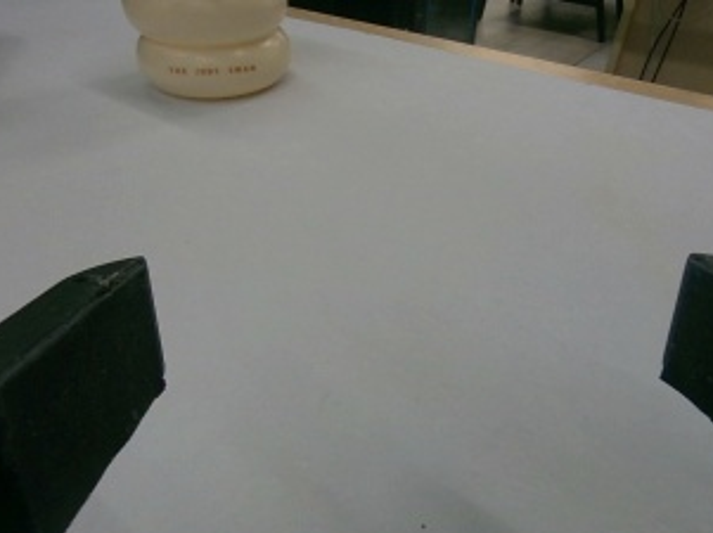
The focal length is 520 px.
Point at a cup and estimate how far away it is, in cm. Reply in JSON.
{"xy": [212, 48], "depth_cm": 31.7}
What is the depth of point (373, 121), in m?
0.32
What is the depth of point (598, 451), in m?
0.14
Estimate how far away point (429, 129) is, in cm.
31.0
